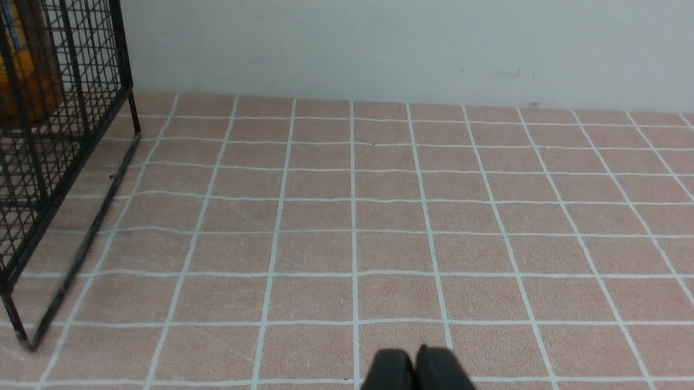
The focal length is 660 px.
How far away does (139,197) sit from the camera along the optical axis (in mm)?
497

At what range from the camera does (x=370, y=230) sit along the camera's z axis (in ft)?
1.52

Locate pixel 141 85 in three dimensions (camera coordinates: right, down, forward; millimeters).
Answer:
(-186, -99, 628)

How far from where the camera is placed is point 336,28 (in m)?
0.59

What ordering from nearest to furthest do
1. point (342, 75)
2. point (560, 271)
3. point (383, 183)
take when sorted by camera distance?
point (560, 271) → point (383, 183) → point (342, 75)

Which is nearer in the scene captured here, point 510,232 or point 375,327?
point 375,327

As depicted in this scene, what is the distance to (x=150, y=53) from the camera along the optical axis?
1.997 ft

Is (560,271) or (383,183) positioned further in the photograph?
(383,183)

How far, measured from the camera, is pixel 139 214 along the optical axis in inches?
18.73

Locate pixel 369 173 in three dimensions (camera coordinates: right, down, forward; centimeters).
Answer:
(1.8, -1.7, 52.6)

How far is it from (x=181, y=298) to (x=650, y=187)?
0.36m

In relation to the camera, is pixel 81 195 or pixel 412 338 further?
pixel 81 195

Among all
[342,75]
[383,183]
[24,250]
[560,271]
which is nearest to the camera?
[24,250]

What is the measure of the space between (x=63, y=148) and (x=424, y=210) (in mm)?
243

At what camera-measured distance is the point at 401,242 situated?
449mm

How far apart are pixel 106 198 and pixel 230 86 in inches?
7.09

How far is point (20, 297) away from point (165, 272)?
80 mm

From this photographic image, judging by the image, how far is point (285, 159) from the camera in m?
0.55

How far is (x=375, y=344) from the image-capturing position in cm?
36.9

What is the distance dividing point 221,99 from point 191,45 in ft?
0.19

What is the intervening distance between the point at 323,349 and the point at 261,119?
11.44 inches

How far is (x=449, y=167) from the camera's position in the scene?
1.757 ft

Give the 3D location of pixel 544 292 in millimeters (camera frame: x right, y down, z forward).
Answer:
(123, 61, 407)
